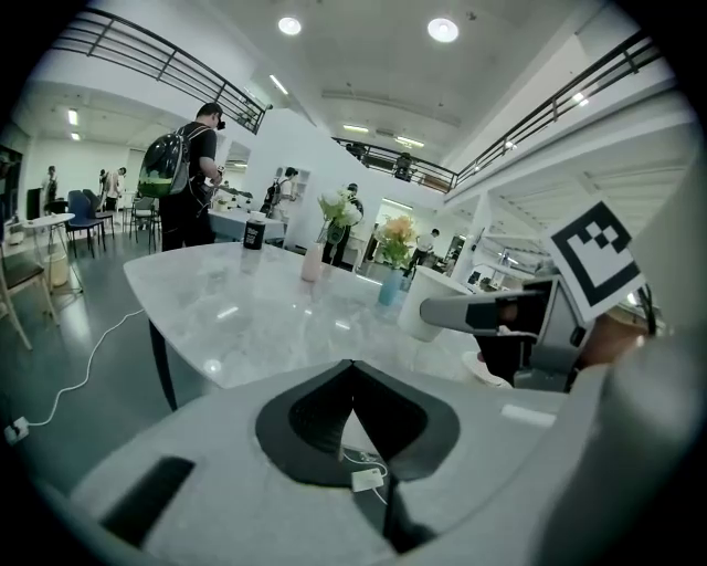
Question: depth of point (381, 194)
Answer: 145.3 inches or so.

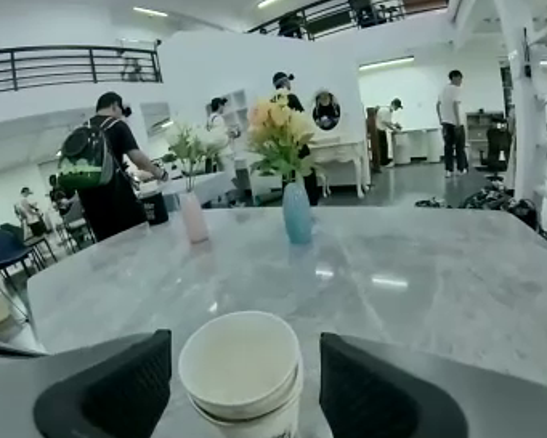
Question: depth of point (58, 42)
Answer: 106.0 inches or so.

